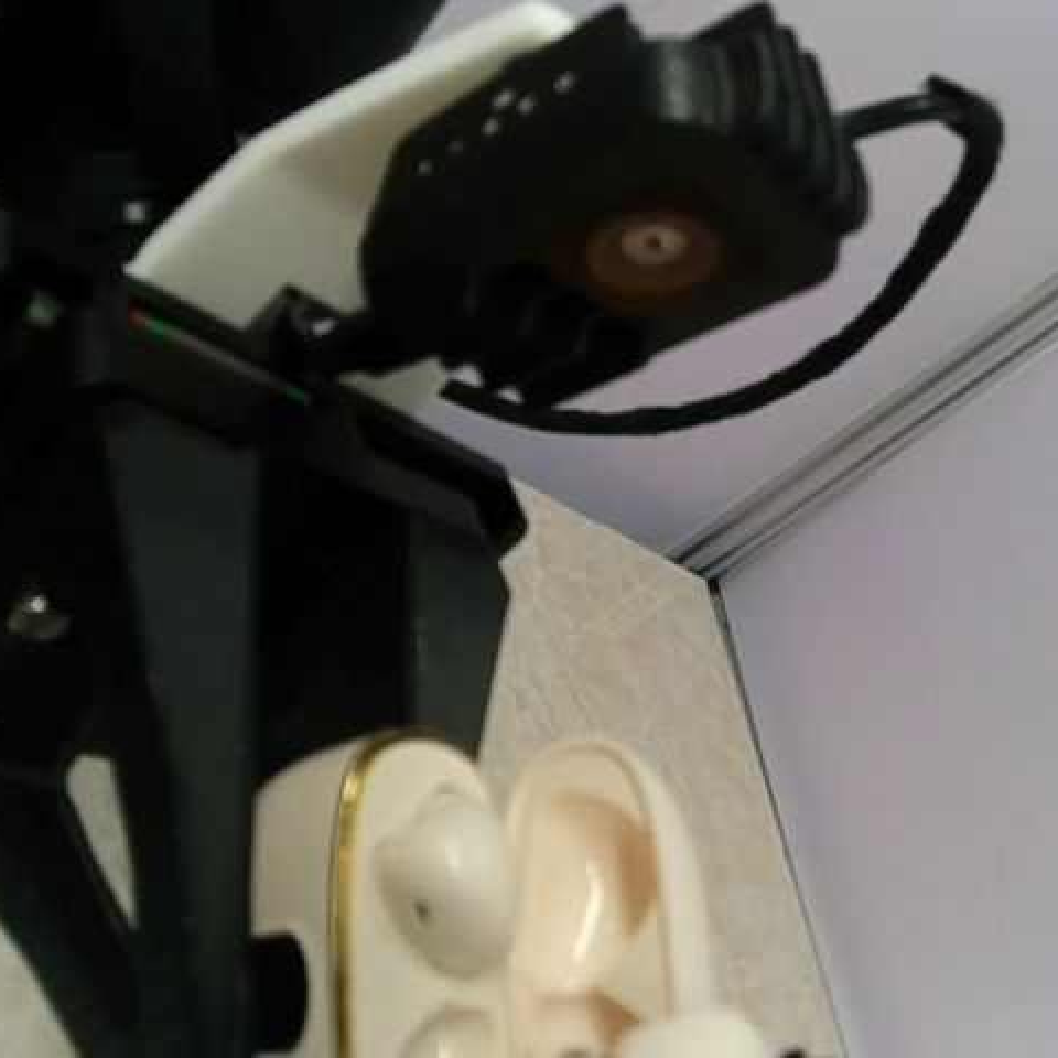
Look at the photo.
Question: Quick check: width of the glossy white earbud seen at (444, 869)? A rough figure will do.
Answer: 13 mm

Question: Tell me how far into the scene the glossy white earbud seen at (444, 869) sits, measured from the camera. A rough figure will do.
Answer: 102 mm

